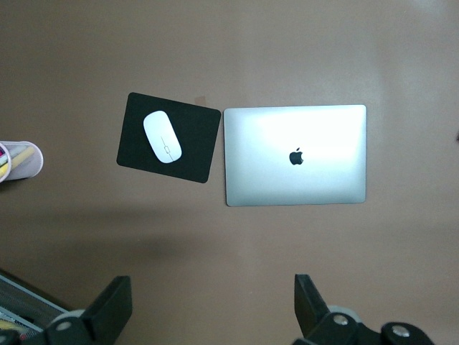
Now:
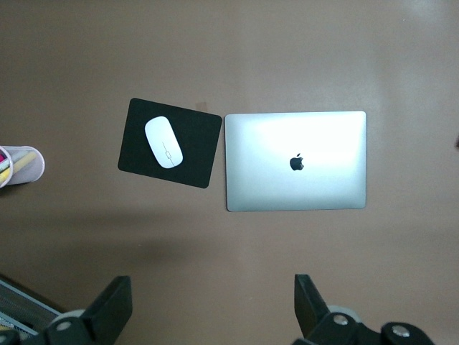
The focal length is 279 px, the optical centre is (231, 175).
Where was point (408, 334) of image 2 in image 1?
on the gripper
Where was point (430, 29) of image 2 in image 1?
[432, 21]
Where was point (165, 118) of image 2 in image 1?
[163, 112]
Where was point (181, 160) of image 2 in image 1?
[179, 155]
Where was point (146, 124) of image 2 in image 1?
[145, 119]
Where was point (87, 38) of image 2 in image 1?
[84, 32]
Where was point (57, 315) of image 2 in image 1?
[59, 311]
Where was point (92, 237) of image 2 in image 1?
[91, 232]
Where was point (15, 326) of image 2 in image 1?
[15, 321]
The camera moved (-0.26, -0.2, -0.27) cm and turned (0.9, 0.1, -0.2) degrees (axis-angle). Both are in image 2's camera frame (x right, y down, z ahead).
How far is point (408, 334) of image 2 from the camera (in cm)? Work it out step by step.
Same point in image 1: it moves with the camera, so can't triangulate
Estimated depth: about 9.2 cm
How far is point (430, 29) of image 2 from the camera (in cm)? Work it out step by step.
Same point in image 1: (432, 21)
Lens distortion: small
Without the rotation = (432, 21) rotated by (-0.9, -0.1, 0.2) degrees = (430, 28)
Disparity in y = 28 - 29 = -1 px, too small to triangulate
Estimated depth: about 58.2 cm
